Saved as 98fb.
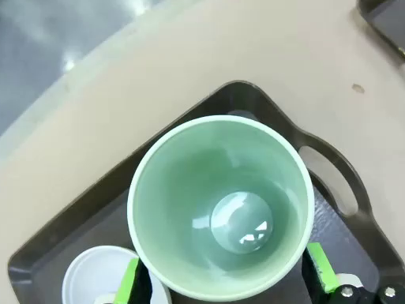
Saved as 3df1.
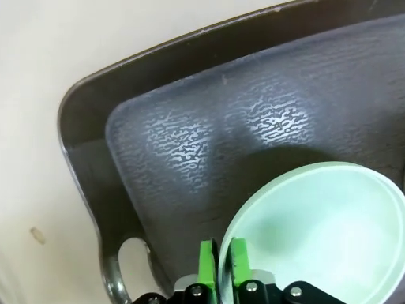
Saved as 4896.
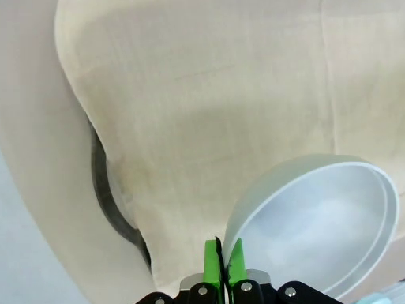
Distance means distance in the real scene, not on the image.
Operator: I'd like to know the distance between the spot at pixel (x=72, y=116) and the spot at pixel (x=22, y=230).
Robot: 13.5 cm
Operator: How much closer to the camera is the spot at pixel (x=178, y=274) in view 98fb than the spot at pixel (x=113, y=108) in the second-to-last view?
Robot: 3.1 cm
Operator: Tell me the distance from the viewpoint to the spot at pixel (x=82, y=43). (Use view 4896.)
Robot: 19.4 cm
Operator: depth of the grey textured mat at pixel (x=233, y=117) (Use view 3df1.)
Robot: 16.4 cm
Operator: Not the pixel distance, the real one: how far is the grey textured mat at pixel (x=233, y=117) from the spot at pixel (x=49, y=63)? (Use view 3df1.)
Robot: 11.7 cm
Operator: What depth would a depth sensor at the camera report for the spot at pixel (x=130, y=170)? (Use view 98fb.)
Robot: 29.4 cm
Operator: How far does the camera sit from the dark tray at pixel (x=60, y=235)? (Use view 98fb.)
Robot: 28.2 cm
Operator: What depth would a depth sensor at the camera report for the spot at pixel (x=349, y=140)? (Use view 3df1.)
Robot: 17.4 cm
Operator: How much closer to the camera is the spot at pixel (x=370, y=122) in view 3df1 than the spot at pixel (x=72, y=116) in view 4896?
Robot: 4.1 cm
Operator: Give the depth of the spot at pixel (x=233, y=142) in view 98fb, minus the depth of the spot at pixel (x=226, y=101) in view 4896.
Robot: -7.8 cm
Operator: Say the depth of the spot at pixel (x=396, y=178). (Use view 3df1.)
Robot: 18.2 cm
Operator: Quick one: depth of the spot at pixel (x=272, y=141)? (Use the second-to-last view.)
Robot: 16.9 cm
